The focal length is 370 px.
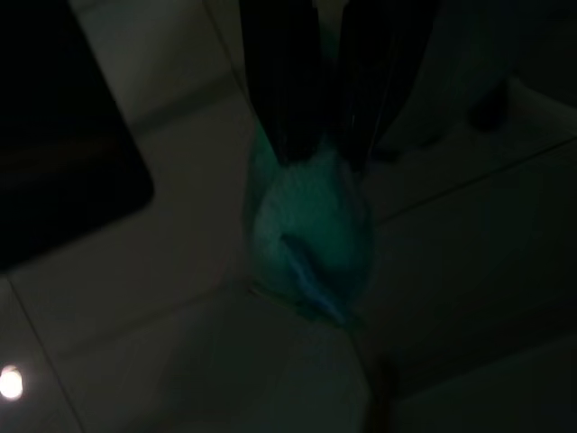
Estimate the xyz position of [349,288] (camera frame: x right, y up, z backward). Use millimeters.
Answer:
(14, -18, -86)

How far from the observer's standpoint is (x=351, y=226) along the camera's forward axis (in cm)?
8.5

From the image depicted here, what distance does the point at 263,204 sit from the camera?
8.9 centimetres

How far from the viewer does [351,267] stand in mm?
85

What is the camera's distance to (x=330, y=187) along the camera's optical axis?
8.3cm

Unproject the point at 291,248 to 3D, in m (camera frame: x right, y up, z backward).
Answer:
(0.001, -0.008, -0.082)

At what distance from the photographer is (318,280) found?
0.08 metres

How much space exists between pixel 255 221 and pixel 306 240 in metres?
0.01

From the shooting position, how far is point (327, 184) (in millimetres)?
83

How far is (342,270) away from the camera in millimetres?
84

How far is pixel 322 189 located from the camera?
0.08 m

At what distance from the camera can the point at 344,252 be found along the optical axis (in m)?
0.08

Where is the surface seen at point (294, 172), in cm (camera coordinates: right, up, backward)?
(0.1, 0.9, -8.4)
